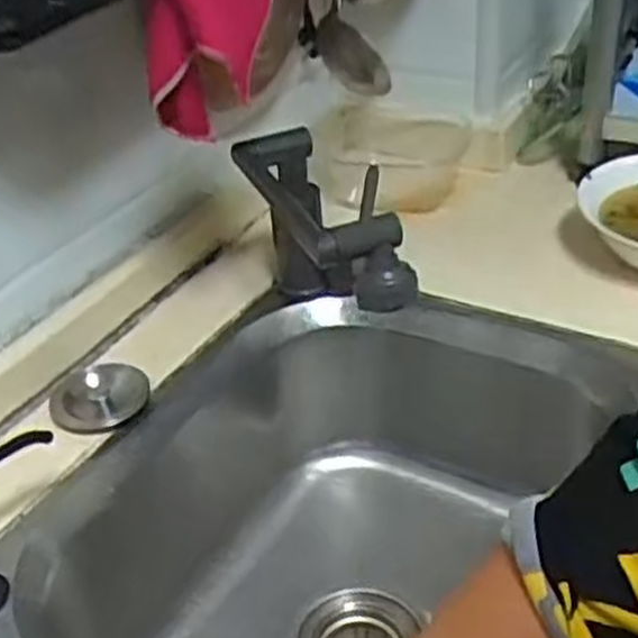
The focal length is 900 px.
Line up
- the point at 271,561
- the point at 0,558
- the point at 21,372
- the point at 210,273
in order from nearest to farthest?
1. the point at 0,558
2. the point at 21,372
3. the point at 271,561
4. the point at 210,273

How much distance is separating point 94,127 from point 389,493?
17.92 inches

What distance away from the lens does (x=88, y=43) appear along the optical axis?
79.2cm

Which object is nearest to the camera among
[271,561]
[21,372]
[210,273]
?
[21,372]

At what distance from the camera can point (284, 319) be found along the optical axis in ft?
2.91

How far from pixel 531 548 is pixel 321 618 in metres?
0.50

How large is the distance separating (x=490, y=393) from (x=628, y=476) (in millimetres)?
533

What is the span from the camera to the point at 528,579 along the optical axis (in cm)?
34.4

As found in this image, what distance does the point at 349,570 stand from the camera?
872 mm

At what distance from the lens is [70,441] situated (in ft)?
2.38

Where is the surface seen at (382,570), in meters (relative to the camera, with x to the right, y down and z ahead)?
(0.062, 0.246, 0.871)

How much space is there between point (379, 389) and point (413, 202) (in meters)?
0.27

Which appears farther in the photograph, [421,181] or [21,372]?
[421,181]

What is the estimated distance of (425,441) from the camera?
0.96 meters

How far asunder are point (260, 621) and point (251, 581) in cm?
3.9

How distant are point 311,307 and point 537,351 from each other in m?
0.22

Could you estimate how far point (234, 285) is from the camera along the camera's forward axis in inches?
37.80

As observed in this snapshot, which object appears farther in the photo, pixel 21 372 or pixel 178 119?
pixel 21 372

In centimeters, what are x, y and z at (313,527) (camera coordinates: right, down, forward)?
(-0.5, 20.8, 88.7)

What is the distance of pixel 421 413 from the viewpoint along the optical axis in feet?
3.07

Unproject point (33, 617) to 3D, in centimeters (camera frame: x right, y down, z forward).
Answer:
(-18.5, 19.3, 56.3)

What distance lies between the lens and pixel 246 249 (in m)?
1.00

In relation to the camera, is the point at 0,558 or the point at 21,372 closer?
the point at 0,558
